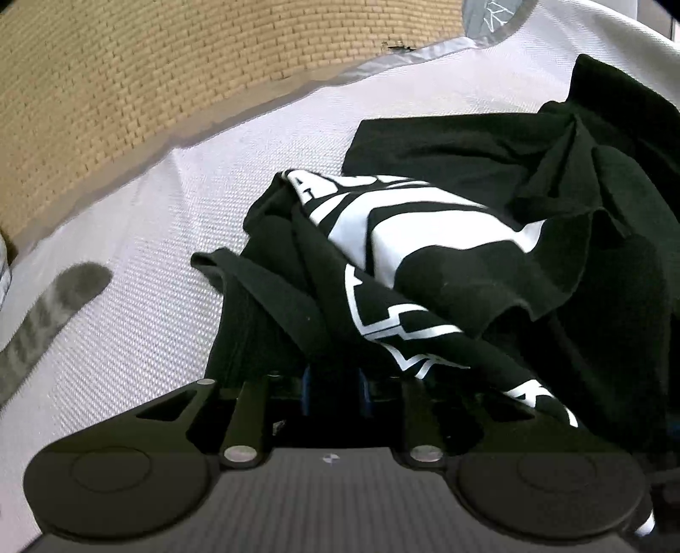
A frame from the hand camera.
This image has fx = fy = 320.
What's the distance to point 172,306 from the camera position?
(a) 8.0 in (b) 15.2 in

(a)

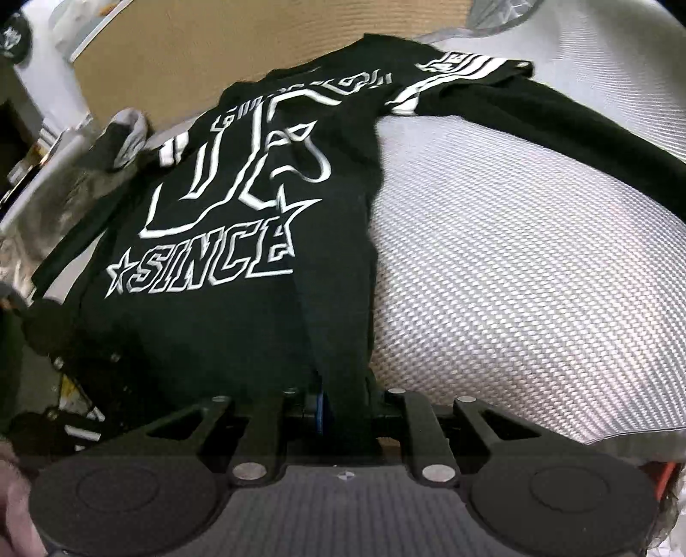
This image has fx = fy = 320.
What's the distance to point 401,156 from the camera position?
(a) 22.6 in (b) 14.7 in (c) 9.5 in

(c)

